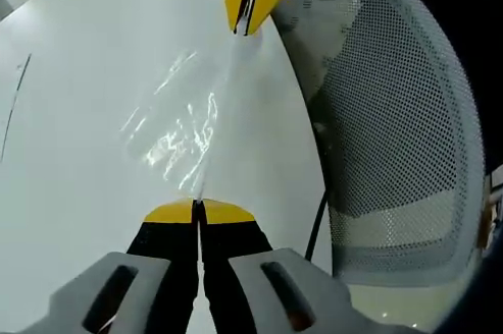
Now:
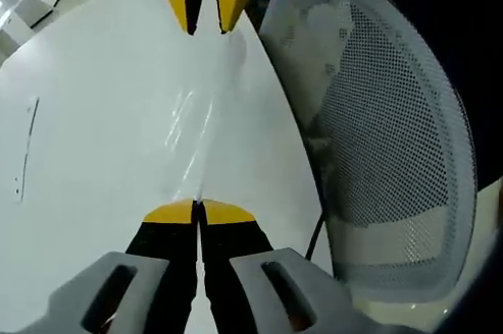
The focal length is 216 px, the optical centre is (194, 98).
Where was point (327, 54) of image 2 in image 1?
[341, 33]
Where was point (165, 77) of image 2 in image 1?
[167, 41]
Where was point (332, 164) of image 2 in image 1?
[337, 148]
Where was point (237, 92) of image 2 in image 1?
[243, 61]
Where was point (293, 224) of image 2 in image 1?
[294, 208]
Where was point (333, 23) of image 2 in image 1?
[350, 3]
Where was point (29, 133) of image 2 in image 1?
[16, 90]
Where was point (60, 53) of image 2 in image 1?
[57, 14]
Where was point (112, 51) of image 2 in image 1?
[112, 13]
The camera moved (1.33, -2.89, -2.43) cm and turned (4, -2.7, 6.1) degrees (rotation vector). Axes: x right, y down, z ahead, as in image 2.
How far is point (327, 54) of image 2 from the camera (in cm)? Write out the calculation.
Match in image 1: (341, 33)
Lens distortion: too large to triangulate
Depth by eye ~ 23.4 cm
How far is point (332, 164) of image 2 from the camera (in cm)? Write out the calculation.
Match in image 1: (337, 148)
Lens distortion: too large to triangulate
Depth by eye ~ 22.6 cm
